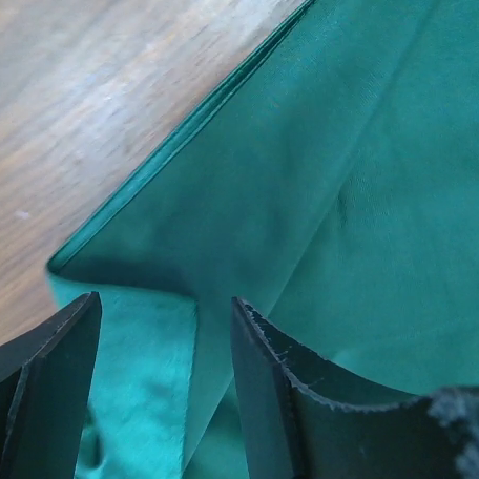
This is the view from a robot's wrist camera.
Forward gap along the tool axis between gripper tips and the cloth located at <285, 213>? 4.1cm
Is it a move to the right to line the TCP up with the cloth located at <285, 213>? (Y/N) Y
